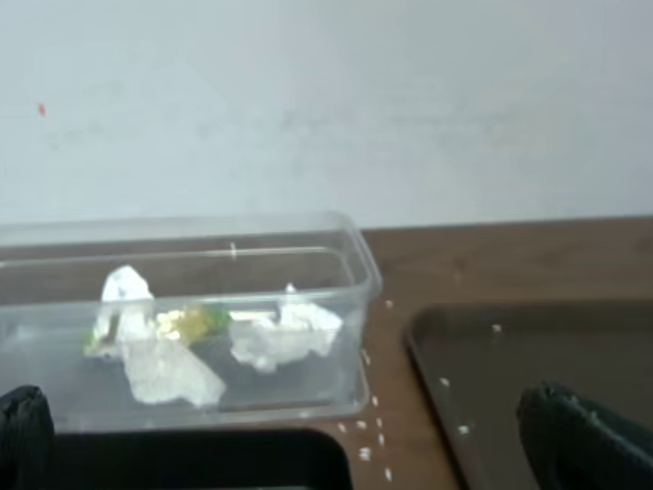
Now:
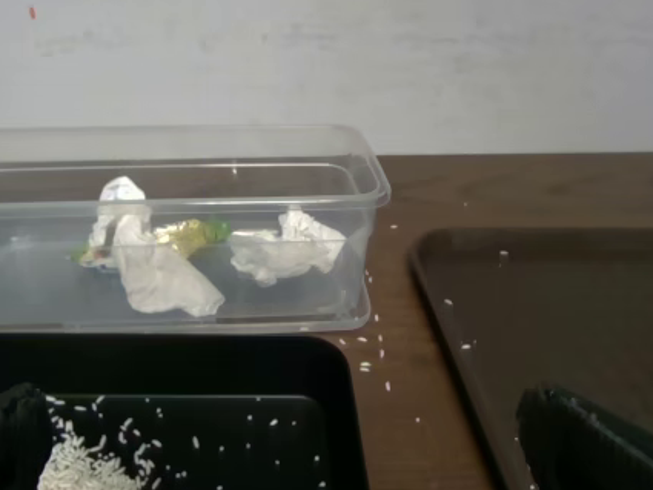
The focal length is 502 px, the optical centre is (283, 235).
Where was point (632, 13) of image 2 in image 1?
[601, 91]
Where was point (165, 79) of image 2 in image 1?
[165, 165]
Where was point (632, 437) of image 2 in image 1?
on the gripper
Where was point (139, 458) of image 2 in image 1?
out of view
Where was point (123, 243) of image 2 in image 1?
[127, 338]
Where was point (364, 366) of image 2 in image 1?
[364, 452]
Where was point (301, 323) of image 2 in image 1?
[301, 409]
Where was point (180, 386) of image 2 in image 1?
[183, 481]
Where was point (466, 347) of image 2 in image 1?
[464, 431]
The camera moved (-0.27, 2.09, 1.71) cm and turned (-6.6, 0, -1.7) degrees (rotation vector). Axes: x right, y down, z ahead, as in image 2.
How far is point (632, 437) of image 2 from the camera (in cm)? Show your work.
Match in image 1: it moves with the camera, so can't triangulate
Estimated depth ≈ 7.0 cm
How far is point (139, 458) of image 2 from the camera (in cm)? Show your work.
Match in image 1: out of view, so can't triangulate
Estimated depth ≈ 26.1 cm
